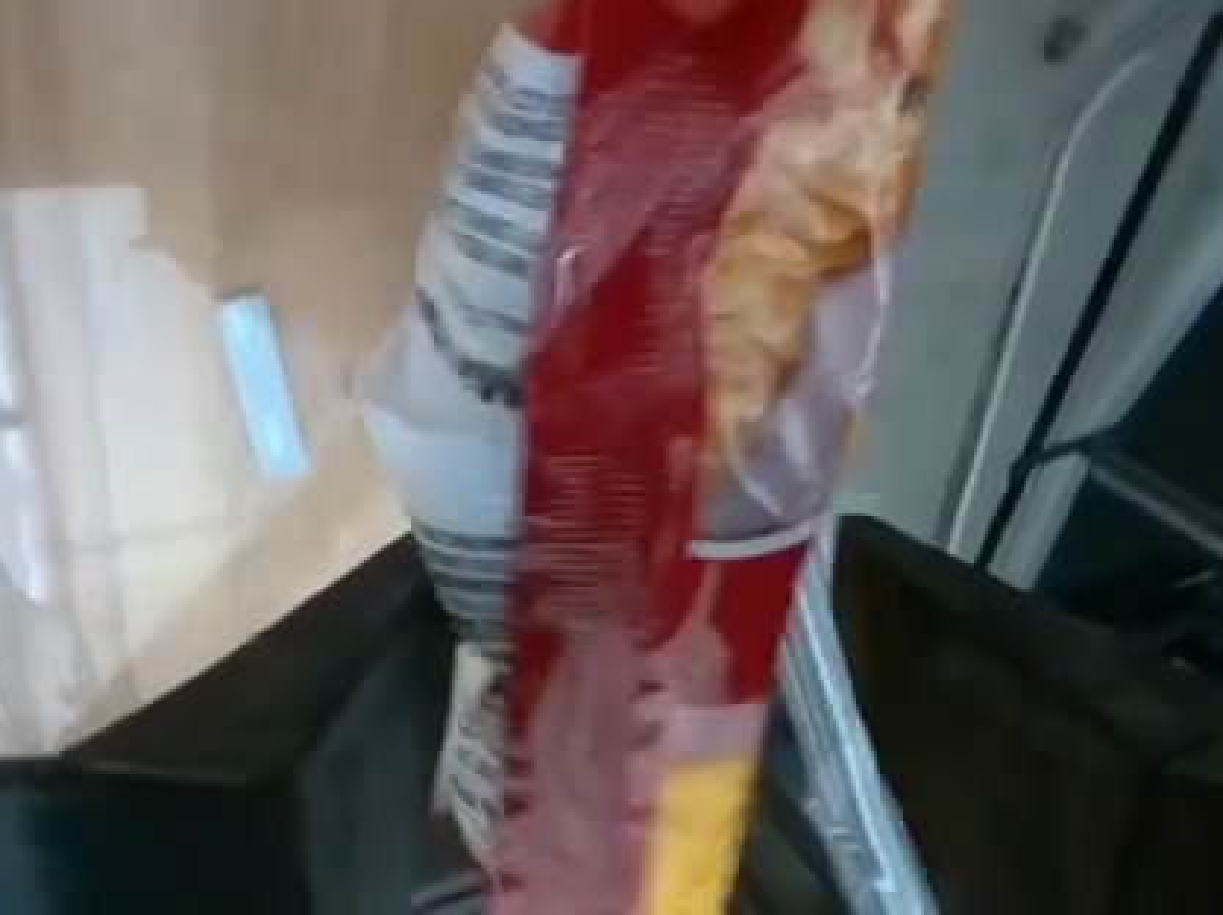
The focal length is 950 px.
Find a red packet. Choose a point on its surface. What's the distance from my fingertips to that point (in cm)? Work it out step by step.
Where the fingertips would meet: at (647, 562), depth ≈ 11.0 cm
Red packet: at (684, 362), depth ≈ 7.9 cm
Forward = object depth - fingertip depth = 7.9 - 11.0 = -3.1 cm
Right of the fingertips ≈ 0.0 cm
Down from the fingertips ≈ -2.2 cm
Distance = √(forward² + right² + down²) = √((-3.1)² + 0.0² + (-2.2)²) = 3.8 cm
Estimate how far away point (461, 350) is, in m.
0.082
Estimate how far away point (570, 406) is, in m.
0.080
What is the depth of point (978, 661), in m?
0.074
